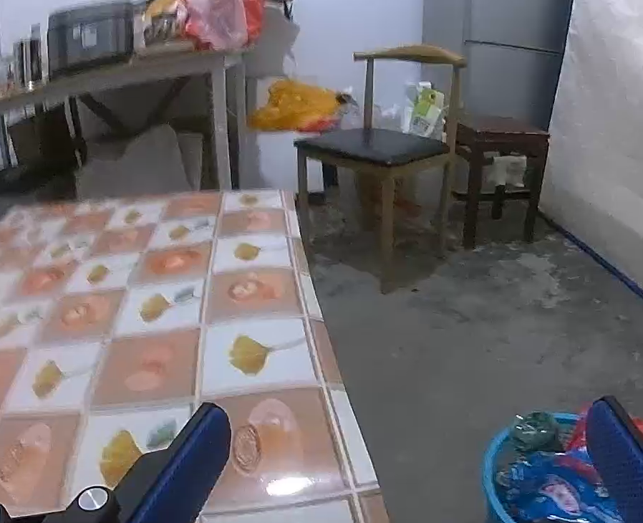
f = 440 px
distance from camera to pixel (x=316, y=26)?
Estimated at 84.6 in.
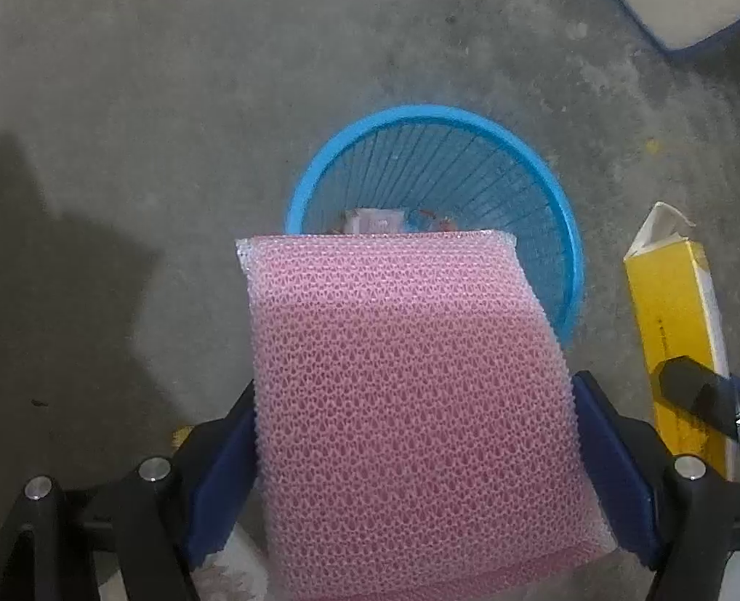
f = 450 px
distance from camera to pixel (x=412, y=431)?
Estimated at 3.9 in.
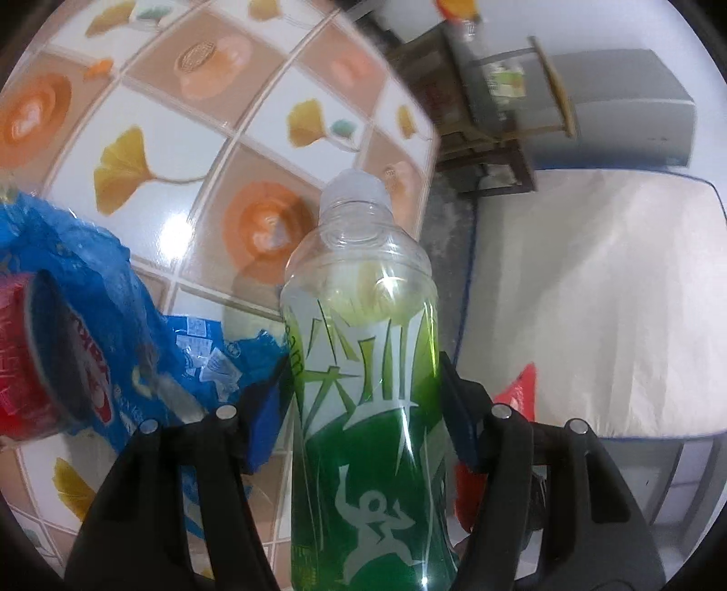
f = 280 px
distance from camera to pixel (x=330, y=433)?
Estimated at 3.4 in.
